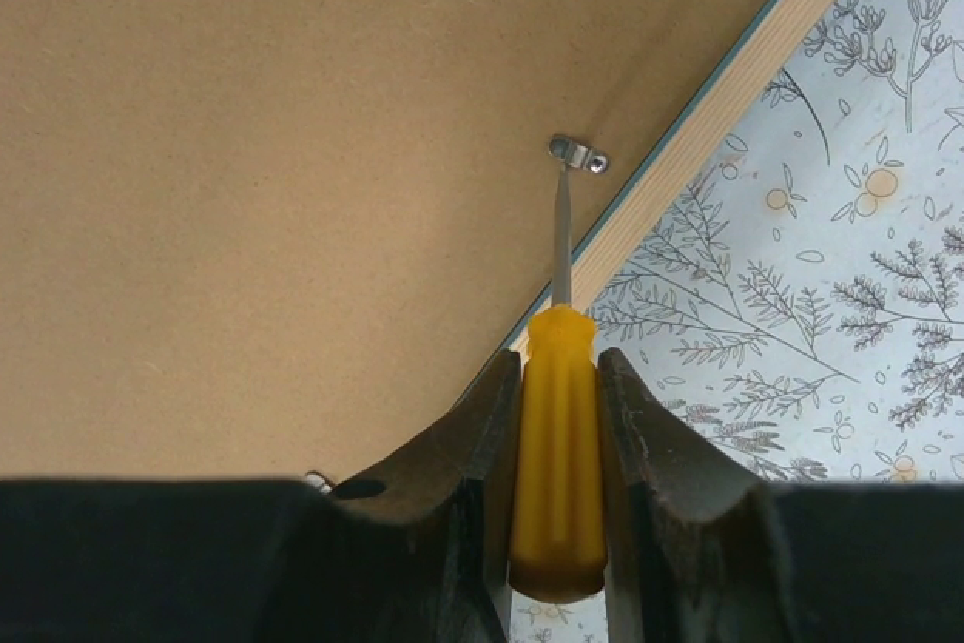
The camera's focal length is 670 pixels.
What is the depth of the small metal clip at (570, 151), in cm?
24.1
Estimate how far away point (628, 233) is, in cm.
24.1
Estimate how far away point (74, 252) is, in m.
0.238
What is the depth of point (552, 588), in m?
0.096
